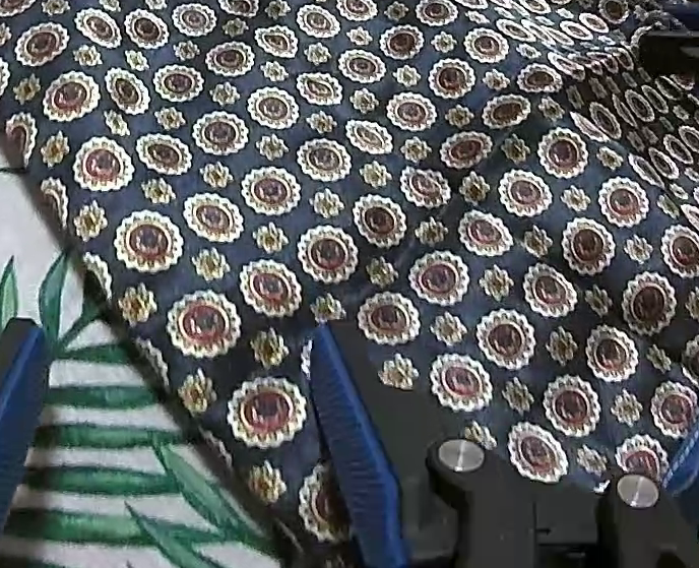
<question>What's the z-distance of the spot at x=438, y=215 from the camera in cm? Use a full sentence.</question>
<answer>The range from the camera to the spot at x=438, y=215 is 17.3 cm.</answer>
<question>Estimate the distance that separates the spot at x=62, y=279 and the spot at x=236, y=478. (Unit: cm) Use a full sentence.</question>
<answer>The straight-line distance between the spot at x=62, y=279 and the spot at x=236, y=478 is 6.6 cm.</answer>
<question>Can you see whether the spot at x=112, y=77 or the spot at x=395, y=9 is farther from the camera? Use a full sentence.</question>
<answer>Looking at the spot at x=112, y=77 and the spot at x=395, y=9, the one further back is the spot at x=395, y=9.</answer>
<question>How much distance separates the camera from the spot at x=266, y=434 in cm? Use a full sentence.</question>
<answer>Relative to the camera, the spot at x=266, y=434 sits at a depth of 13.2 cm.</answer>
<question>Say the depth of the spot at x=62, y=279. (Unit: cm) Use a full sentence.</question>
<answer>The depth of the spot at x=62, y=279 is 14.6 cm.</answer>
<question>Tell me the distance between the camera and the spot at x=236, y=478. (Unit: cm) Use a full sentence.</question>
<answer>The estimated depth of the spot at x=236, y=478 from the camera is 13.3 cm.</answer>
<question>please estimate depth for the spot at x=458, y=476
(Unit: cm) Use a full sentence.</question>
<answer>The spot at x=458, y=476 has a depth from the camera of 8.2 cm.</answer>
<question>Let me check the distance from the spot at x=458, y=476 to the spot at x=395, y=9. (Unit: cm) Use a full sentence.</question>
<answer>distance from the spot at x=458, y=476 to the spot at x=395, y=9 is roughly 18.6 cm</answer>
